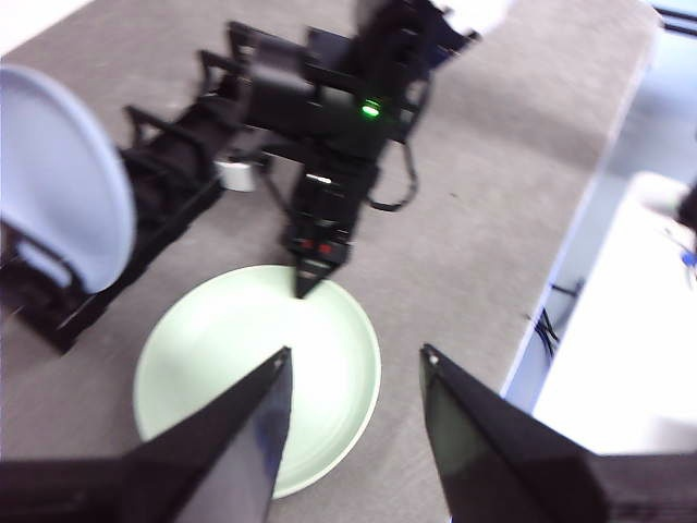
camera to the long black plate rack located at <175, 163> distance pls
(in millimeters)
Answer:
502mm
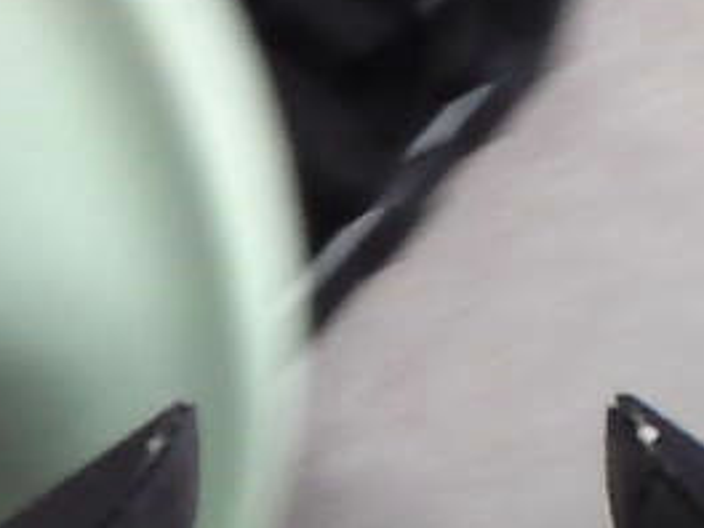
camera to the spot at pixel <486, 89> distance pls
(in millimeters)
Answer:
331mm
